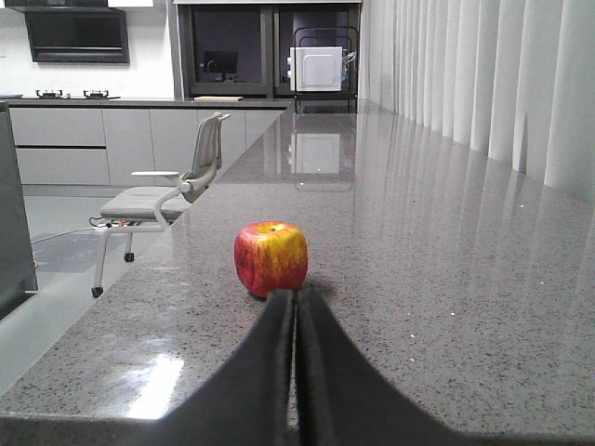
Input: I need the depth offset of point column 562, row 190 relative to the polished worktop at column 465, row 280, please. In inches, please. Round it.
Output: Roughly 15 inches.
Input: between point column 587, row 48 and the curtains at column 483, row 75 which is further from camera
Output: The curtains at column 483, row 75.
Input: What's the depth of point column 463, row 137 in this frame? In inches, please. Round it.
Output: Roughly 55 inches.
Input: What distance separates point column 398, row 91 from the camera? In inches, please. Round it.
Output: Roughly 94 inches.
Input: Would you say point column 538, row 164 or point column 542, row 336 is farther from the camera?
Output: Point column 538, row 164.
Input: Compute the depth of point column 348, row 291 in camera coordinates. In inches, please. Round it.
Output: Roughly 18 inches.
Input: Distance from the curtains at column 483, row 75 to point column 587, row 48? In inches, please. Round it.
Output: Roughly 18 inches.
